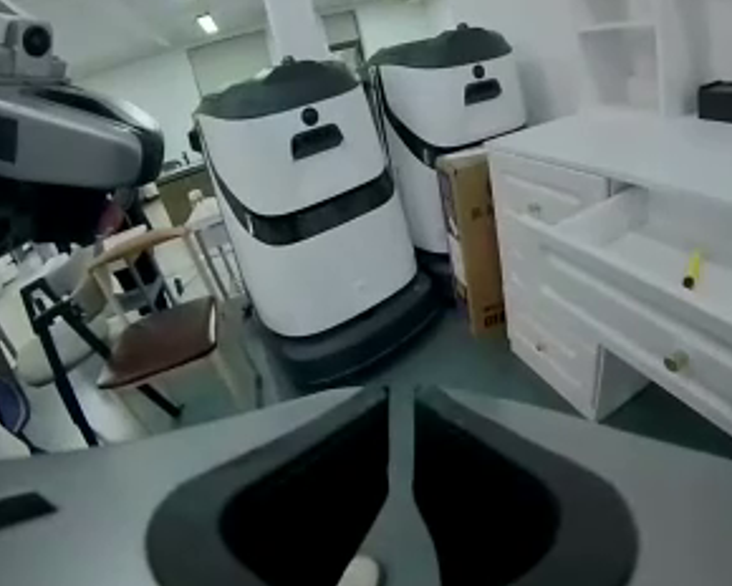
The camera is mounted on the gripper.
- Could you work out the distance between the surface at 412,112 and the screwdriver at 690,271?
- 1.04 m.
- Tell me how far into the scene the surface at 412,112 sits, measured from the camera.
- 1.23 m.
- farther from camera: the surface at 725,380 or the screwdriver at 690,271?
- The screwdriver at 690,271.
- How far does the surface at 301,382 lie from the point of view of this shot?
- 1.32 m.
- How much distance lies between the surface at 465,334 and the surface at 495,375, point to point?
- 0.23 m.
